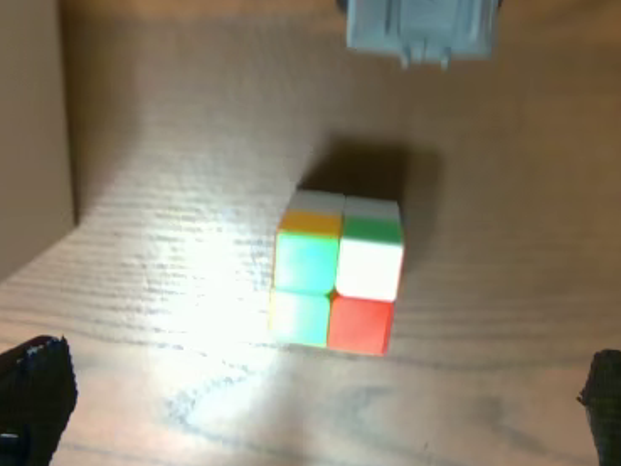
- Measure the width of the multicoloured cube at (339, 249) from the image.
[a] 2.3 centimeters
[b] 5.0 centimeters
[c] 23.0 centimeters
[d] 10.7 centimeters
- b
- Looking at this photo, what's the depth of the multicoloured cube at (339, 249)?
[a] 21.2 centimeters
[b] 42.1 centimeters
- a
